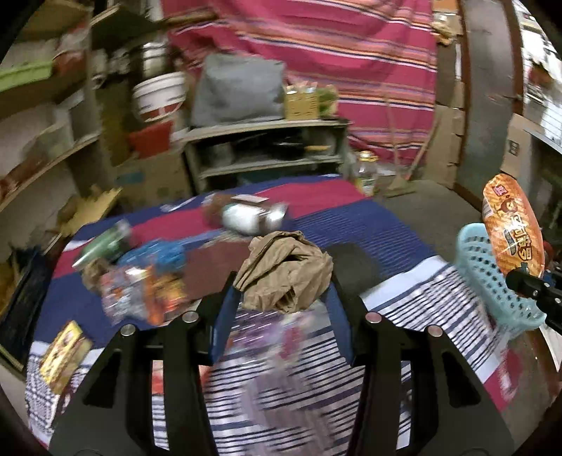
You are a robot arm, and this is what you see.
Need the closer of the striped cloth at (x=404, y=309) and the white-and-brown packet at (x=246, y=214) to the camera. striped cloth
How far from point (x=380, y=215) is the striped cloth at (x=404, y=309) (cm)? Just the number. 18.4
Range to point (x=427, y=202) (cm)? Just the number. 130.4
From this vantage point, how far off is point (x=380, y=215) (cm)? Just the number. 35.0
Depth to point (x=165, y=168), please. Report lengths in cm. Just the number. 76.5
